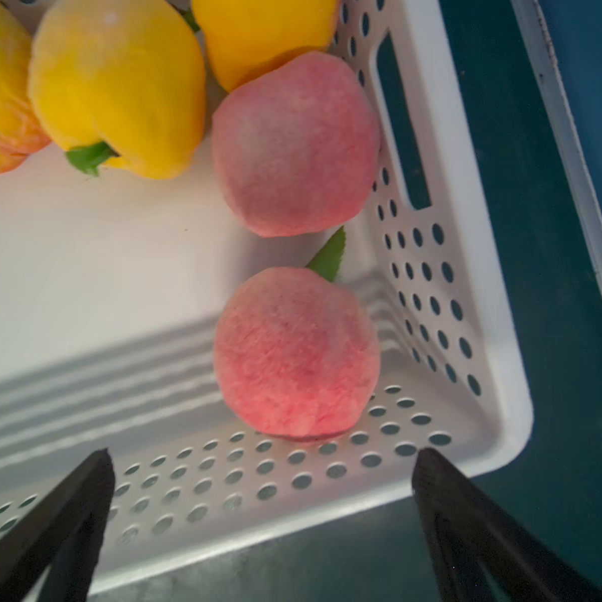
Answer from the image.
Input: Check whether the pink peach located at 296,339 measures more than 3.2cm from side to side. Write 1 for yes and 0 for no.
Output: 1
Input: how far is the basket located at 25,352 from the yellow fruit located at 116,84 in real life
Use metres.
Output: 0.152m
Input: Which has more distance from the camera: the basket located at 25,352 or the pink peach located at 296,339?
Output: The basket, by depth.
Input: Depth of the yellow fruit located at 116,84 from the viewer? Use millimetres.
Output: 134mm.
